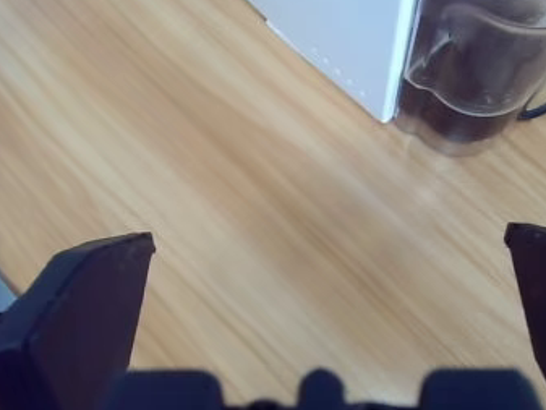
The point at (110,106) — depth?
A: 73 cm B: 136 cm C: 39 cm
C
Find the distance between the point at (412,130) and the camera.
A: 22 cm B: 54 cm C: 34 cm
C
Report the depth value at the point at (214,114).
A: 21 cm B: 38 cm
B
Can you tell how far the point at (143,55) is from the camera?
A: 71 cm B: 125 cm C: 222 cm D: 40 cm
D
what is distance of the point at (28,93) to the camera
A: 40 cm B: 25 cm
A
